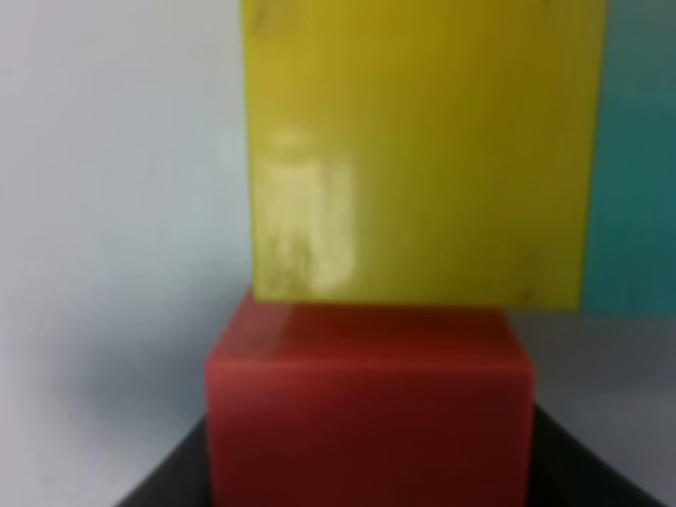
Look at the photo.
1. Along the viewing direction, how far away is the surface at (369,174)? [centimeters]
The camera is 8.0 centimeters from the surface at (369,174).
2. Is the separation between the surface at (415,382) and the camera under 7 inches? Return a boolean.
True
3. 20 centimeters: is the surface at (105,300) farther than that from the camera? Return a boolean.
False
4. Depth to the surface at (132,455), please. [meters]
Around 0.096 meters.
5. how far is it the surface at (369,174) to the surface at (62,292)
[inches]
About 3.2 inches, straight-line.
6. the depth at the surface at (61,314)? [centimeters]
Looks like 13.3 centimeters.
